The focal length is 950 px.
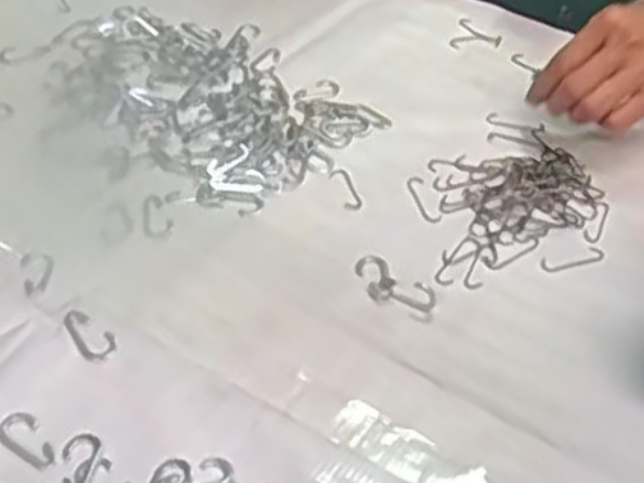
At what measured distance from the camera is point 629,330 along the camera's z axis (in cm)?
54.4

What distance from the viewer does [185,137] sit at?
2.190 ft

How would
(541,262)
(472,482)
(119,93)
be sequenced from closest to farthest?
(472,482)
(541,262)
(119,93)

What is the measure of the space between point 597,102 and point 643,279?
0.12 metres

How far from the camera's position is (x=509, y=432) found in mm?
491

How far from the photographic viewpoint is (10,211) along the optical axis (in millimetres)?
614

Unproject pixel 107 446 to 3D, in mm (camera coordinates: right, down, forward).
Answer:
(-105, 101, 483)

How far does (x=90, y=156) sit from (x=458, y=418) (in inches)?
12.41

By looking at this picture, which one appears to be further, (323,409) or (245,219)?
(245,219)

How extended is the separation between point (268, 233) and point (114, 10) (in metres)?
0.29

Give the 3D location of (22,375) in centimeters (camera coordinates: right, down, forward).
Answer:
(-15.5, 6.9, 51.3)

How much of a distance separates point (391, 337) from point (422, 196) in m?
0.13

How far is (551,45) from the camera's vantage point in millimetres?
769

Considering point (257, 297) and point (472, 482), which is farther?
point (257, 297)

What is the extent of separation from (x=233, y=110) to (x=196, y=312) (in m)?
0.19

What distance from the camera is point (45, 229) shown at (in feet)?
1.97

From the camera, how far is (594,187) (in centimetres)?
63.3

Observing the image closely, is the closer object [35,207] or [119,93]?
[35,207]

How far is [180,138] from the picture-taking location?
0.67 meters

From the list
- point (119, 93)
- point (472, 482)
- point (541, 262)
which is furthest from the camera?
point (119, 93)

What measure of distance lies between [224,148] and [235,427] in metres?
0.23

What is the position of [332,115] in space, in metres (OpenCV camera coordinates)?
(0.008, -0.090, 0.684)

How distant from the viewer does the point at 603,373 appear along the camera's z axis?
520 millimetres
